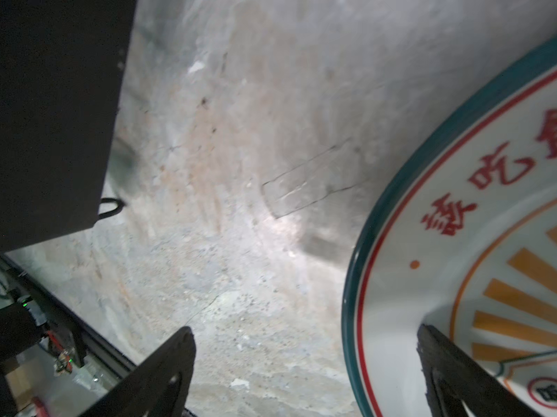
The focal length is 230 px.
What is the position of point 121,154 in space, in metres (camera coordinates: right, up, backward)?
(-0.112, 0.037, -0.184)

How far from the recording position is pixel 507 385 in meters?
0.079

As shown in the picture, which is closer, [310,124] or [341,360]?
[310,124]

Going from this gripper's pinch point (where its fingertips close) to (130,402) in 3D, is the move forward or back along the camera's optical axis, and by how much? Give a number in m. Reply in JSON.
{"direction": "back", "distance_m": 0.028}

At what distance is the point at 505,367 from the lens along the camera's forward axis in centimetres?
7.8

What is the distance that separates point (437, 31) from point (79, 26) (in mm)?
126

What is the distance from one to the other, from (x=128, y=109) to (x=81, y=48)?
2.76 inches

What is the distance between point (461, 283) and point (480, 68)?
2.69 inches

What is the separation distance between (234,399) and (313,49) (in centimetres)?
23.5

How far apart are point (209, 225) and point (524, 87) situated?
15.2 cm

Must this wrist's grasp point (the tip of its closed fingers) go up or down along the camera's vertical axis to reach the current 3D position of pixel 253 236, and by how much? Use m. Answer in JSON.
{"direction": "up", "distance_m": 0.034}

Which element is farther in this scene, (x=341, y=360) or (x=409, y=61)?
(x=341, y=360)

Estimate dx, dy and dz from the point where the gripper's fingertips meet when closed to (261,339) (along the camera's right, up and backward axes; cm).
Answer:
(-2.0, -3.2, -6.5)

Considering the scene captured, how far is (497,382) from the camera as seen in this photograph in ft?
0.194

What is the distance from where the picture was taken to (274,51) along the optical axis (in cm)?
10.2

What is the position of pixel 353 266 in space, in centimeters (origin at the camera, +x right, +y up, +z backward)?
(2.8, -2.0, -8.5)

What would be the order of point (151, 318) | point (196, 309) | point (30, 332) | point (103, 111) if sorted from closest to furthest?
point (103, 111), point (196, 309), point (151, 318), point (30, 332)

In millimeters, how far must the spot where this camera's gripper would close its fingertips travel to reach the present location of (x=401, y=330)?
40

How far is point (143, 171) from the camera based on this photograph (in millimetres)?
176

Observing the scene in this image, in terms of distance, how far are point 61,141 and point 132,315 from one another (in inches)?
7.47

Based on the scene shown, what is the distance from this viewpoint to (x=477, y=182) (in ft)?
0.214

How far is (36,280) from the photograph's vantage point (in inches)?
15.19

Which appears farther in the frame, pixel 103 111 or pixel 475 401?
pixel 103 111

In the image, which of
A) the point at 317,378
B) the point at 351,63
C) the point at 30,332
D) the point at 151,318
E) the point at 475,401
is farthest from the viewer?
the point at 30,332

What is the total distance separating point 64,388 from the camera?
1.595 ft

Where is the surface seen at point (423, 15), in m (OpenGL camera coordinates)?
(0.048, 0.060, -0.072)

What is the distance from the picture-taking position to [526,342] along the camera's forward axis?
0.240 ft
